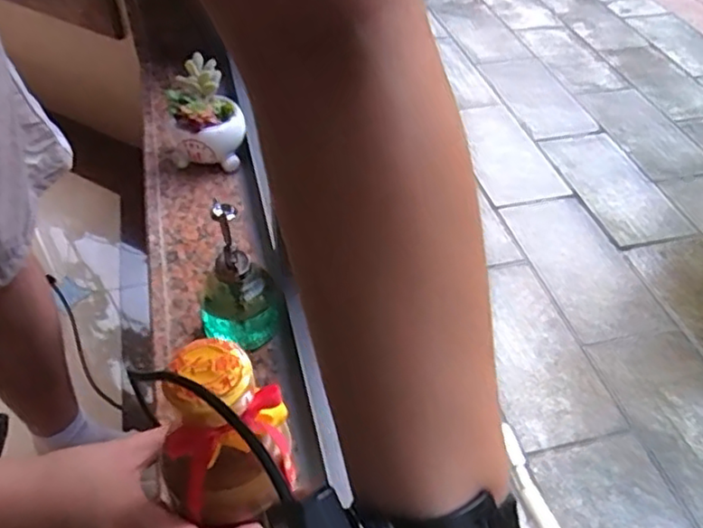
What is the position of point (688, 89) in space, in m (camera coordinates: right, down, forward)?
(1.172, -0.609, 2.207)

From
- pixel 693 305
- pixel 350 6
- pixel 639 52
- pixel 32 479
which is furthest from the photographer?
pixel 639 52

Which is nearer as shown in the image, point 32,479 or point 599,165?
point 32,479

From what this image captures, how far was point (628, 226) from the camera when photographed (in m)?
1.852

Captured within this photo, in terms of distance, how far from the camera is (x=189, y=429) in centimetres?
34.5

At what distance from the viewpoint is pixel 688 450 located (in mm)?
1401

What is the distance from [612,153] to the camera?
6.657 feet

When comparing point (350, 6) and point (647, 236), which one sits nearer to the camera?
point (350, 6)

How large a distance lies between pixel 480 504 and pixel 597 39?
96.79 inches

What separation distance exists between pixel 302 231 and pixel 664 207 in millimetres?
1930

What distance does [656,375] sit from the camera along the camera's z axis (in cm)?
154.9

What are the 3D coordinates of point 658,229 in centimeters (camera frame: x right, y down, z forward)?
(89.4, -10.1, 184.7)

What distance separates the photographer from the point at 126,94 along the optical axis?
130.2cm

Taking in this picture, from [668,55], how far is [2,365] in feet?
7.626

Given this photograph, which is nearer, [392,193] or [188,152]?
[392,193]

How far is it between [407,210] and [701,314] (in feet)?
5.565

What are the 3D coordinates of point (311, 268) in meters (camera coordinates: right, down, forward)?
(-0.016, 0.002, 0.253)

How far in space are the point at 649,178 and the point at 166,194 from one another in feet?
5.481

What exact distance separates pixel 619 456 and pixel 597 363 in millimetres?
240

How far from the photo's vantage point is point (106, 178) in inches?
51.58

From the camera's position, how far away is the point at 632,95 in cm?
216.2

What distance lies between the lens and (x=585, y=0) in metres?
2.507

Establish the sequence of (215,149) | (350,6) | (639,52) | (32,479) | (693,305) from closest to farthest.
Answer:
1. (350,6)
2. (32,479)
3. (215,149)
4. (693,305)
5. (639,52)
